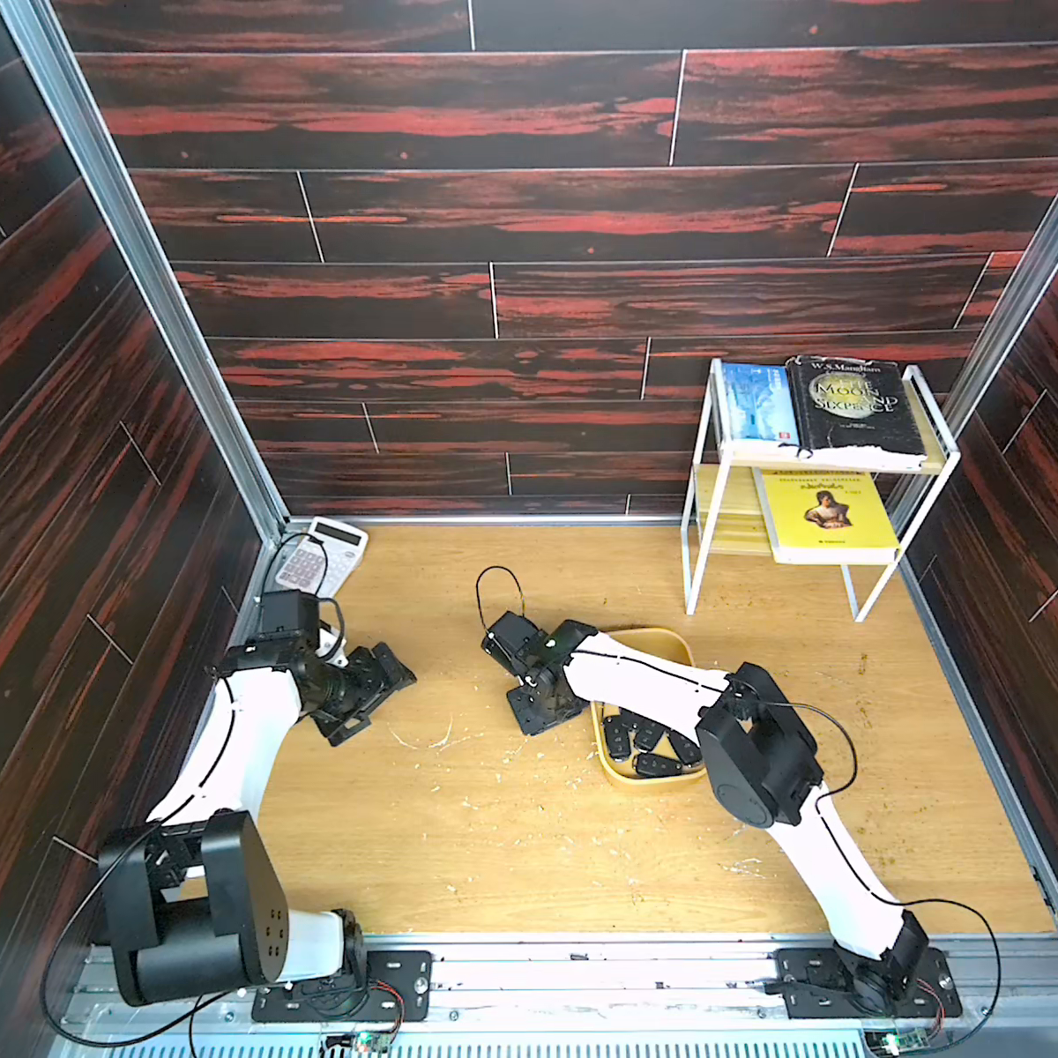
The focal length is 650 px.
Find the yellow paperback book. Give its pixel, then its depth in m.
(811, 516), 0.972 m
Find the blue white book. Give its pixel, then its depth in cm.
(758, 408), 89.1 cm
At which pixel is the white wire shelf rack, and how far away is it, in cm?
(830, 465), 83.4 cm
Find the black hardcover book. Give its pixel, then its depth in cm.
(837, 402), 89.0 cm
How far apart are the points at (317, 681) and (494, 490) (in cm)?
63.4
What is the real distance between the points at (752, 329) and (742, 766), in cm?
67.2
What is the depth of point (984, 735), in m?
1.01
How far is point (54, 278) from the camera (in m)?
0.72
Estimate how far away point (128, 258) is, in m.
0.85
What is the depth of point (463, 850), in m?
0.86
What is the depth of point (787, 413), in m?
0.88
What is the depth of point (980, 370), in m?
0.99
